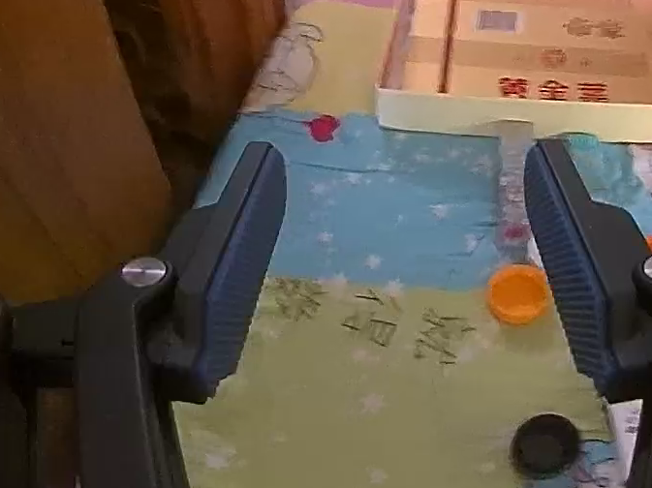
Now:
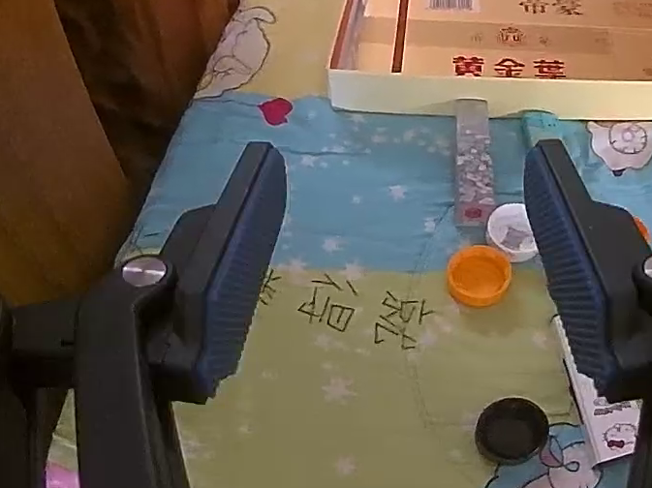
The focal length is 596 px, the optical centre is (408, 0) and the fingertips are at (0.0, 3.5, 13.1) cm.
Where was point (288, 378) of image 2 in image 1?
[322, 389]
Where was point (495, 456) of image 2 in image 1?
[528, 470]
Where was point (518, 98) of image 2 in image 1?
[561, 120]
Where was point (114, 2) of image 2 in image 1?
[165, 17]
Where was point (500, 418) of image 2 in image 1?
[533, 433]
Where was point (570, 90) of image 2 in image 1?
[611, 113]
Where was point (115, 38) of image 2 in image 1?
[164, 53]
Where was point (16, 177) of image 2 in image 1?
[64, 189]
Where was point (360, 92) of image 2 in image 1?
[406, 111]
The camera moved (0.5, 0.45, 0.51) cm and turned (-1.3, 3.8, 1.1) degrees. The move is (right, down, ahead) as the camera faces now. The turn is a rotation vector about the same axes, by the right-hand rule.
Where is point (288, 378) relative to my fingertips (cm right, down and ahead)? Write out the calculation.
In image 1: (322, 389)
Lens distortion: too large to triangulate
Depth by eye: about 21.7 cm
Right of the camera: about -5.2 cm
Down from the camera: about 16.4 cm
Offset = (right, down, depth) - fingertips = (-5.2, 16.4, 21.7) - (0.0, 3.5, 13.1) = (-5.2, 12.9, 8.6) cm
Between the fingers? no
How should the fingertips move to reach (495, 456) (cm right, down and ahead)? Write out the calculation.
In image 1: (528, 470)
Lens distortion: too large to triangulate
Depth by eye: about 18.4 cm
Right of the camera: about 3.4 cm
Down from the camera: about 18.1 cm
Offset = (right, down, depth) - fingertips = (3.4, 18.1, 18.4) - (0.0, 3.5, 13.1) = (3.4, 14.6, 5.3) cm
Between the fingers? no
